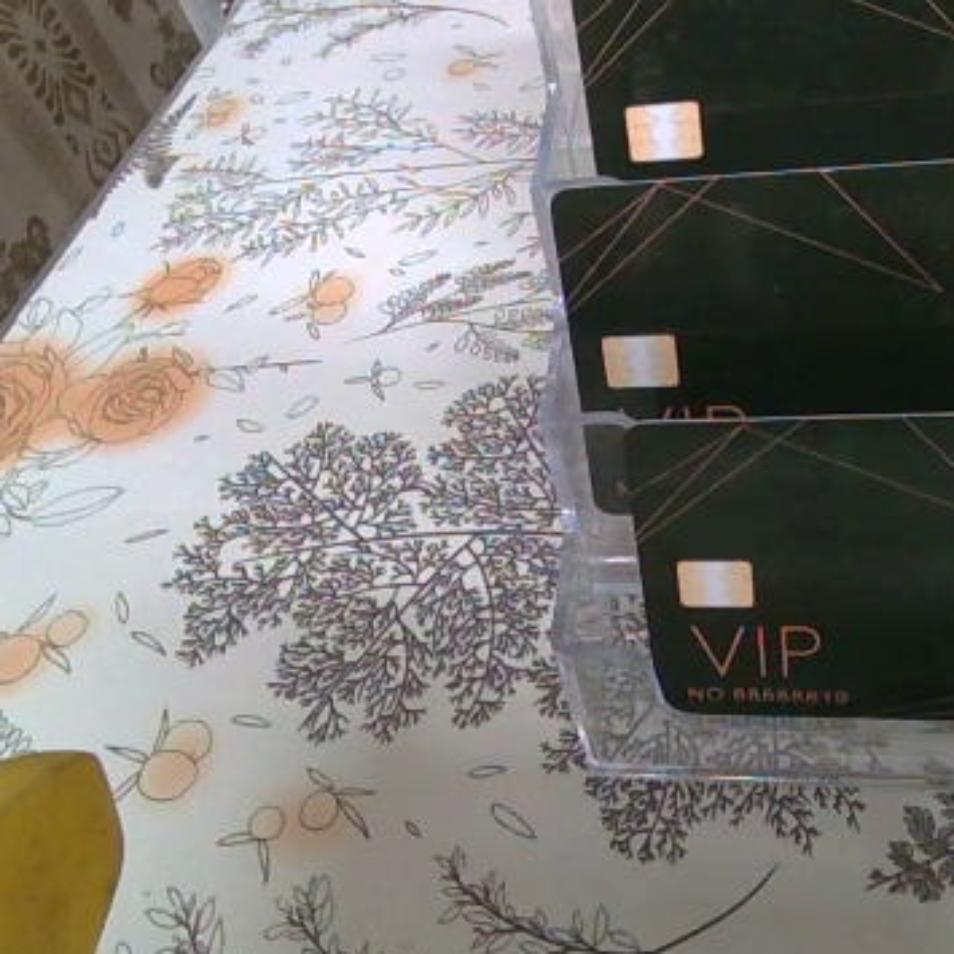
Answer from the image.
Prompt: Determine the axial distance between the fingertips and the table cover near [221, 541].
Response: 11.1 cm

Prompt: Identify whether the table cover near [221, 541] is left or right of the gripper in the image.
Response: left

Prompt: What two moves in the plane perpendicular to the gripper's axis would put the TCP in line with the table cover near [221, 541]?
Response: left by 8.2 cm; down by 4.6 cm

